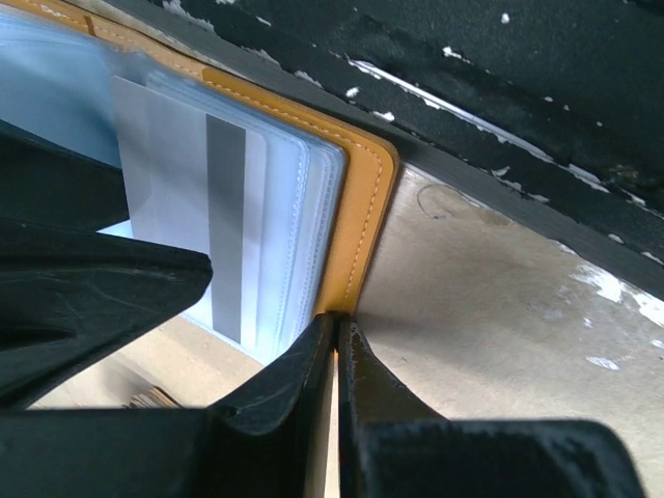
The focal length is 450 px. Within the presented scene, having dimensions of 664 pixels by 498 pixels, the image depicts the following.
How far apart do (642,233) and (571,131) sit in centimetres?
2.7

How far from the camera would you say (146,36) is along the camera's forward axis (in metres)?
0.13

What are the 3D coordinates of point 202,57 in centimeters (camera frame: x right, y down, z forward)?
(-3.5, -5.3, 12.5)

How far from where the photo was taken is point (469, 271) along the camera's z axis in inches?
4.62

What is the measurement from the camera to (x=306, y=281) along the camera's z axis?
14.0 cm

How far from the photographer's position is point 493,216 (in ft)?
0.35

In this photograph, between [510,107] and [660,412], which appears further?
[660,412]

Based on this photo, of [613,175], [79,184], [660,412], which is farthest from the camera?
[79,184]

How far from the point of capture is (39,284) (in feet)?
0.31

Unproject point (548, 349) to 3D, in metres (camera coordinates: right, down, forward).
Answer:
(0.059, 0.027, 0.117)

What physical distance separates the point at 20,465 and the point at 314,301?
4.58 inches

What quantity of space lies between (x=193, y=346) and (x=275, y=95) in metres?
0.14

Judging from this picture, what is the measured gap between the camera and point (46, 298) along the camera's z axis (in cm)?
9.7

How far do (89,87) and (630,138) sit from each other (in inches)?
5.78

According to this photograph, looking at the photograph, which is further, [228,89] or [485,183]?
[228,89]

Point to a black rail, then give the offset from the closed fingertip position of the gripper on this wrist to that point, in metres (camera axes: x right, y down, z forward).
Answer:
(589,125), offset (0.049, -0.050, -0.065)

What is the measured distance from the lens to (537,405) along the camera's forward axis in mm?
128

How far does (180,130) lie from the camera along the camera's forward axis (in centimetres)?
13.3
